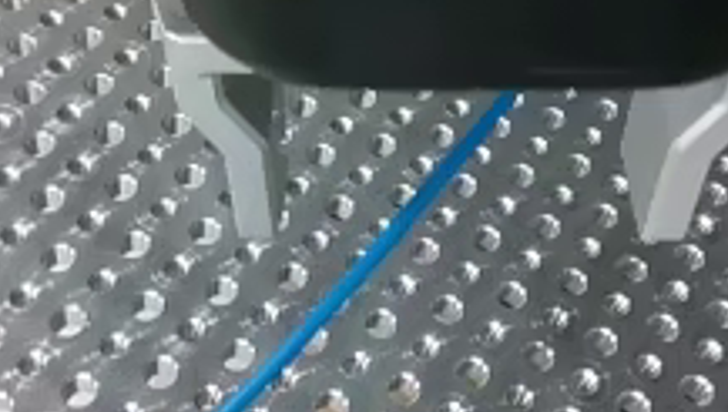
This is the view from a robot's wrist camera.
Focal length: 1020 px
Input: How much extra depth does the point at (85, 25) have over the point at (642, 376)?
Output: Around 5 cm.
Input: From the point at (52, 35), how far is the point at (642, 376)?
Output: Around 21 cm.
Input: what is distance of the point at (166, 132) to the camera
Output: Around 31 cm.
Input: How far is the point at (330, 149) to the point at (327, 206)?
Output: Around 2 cm.
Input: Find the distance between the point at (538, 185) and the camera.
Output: Around 32 cm.
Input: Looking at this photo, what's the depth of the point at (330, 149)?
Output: Around 32 cm.
